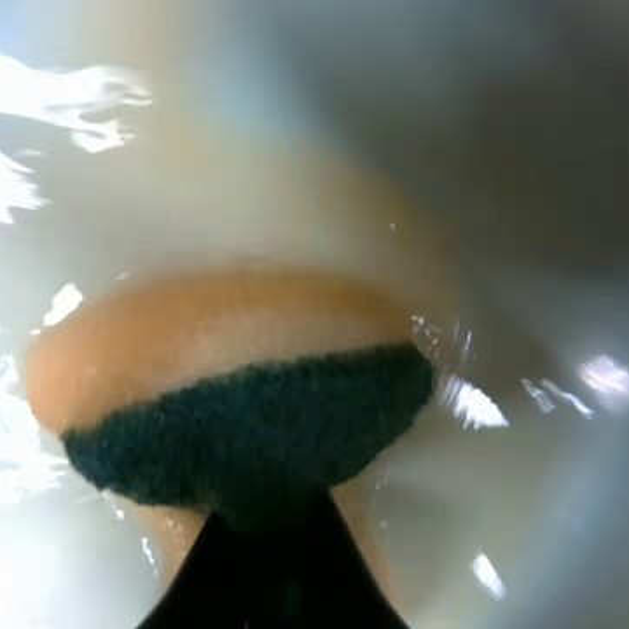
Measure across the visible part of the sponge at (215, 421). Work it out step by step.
Physical size ≈ 6.1 cm
Opposite edges: (40, 419), (410, 425)
Apparent size = sqrt((410 - 40)^2 + (425 - 419)^2) = 370 px
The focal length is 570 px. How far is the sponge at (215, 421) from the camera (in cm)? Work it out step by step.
Distance from the camera = focal length * physical size / apparent size = 570 * 6.1 / 370 = 9.4 cm
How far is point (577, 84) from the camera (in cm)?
7.8
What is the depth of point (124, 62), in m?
0.07
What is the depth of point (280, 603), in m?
0.08
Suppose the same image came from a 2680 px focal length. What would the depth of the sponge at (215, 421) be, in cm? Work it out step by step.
Distance from the camera = focal length * physical size / apparent size = 2680 * 6.1 / 370 = 44.2 cm
